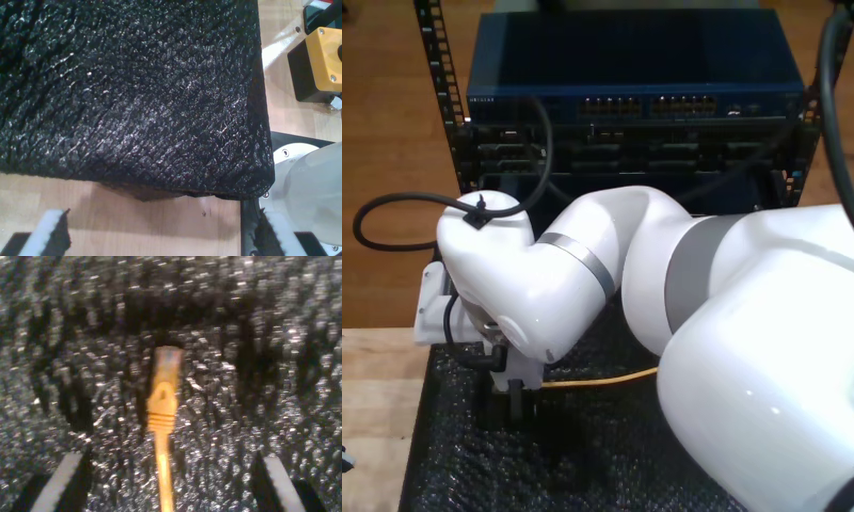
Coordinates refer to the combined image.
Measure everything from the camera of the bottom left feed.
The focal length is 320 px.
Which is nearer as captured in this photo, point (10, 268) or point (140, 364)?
point (10, 268)

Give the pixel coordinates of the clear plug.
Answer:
(167, 362)

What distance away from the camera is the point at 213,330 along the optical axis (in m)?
0.137

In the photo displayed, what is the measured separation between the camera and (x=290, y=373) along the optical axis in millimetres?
150

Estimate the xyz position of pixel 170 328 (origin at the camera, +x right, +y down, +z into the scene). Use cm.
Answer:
(-0.2, -2.2, 13.5)

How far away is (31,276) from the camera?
120 millimetres

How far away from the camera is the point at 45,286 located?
122mm

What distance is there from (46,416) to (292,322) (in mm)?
115

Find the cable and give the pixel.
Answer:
(161, 416)

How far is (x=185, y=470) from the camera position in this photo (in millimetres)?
169

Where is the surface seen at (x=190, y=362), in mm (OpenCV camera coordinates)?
(7, -9, 143)

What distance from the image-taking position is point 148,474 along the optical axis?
16.7 cm

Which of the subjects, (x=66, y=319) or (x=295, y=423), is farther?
(x=295, y=423)

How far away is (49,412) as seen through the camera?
0.475 feet

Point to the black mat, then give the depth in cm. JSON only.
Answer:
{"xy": [278, 389], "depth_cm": 15.4}

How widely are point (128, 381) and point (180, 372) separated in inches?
0.91

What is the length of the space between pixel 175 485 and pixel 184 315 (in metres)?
0.092

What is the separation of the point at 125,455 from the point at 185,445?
0.030 m

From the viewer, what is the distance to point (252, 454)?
170 mm
